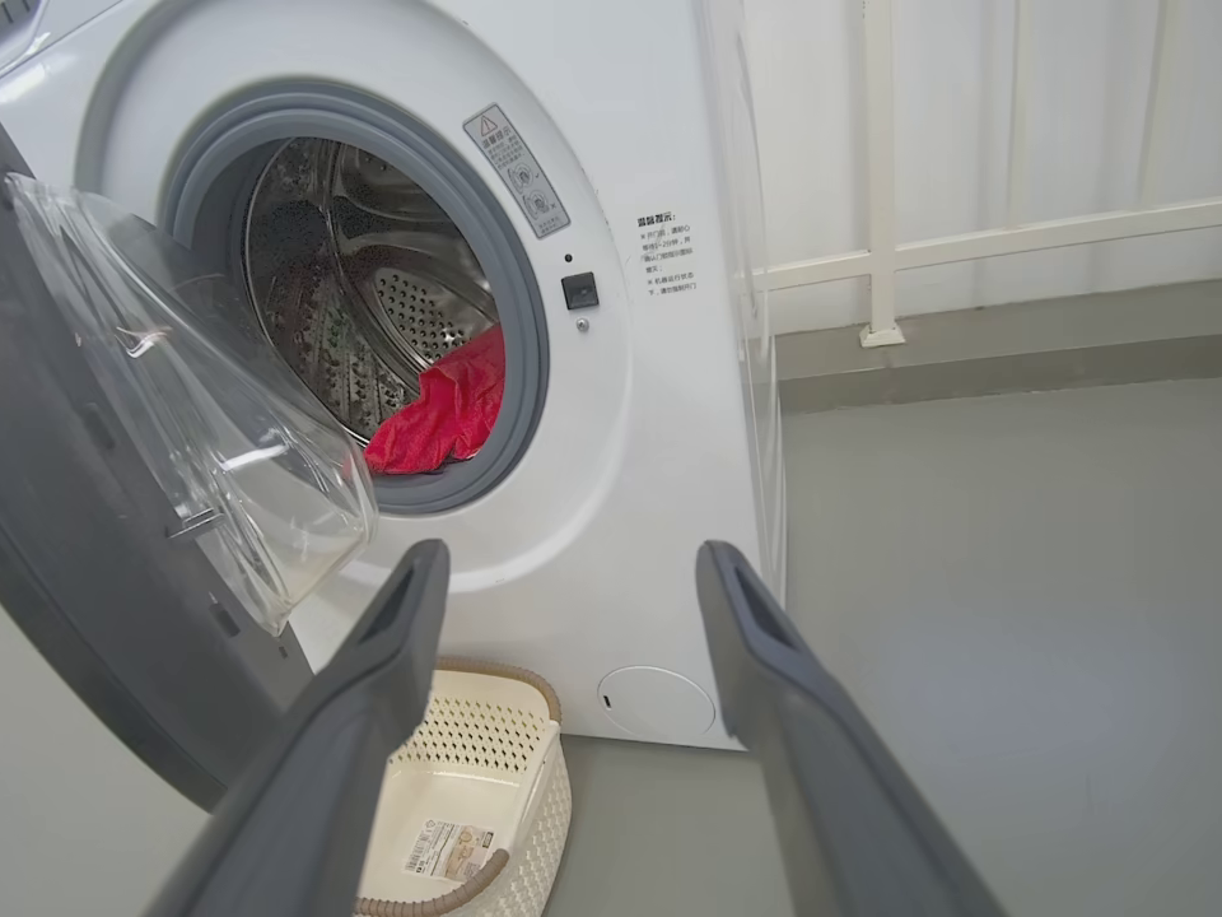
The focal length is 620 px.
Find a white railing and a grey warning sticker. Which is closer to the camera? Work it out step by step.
White railing: at (1150, 218), depth ~ 87.2 cm
Grey warning sticker: at (494, 135), depth ~ 36.2 cm
Compare the depths: 36.2 < 87.2
Closer to the camera: grey warning sticker
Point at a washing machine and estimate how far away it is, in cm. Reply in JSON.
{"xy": [448, 170], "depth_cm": 37.7}
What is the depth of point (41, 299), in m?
0.202
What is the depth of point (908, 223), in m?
0.981
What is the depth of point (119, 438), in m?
0.209
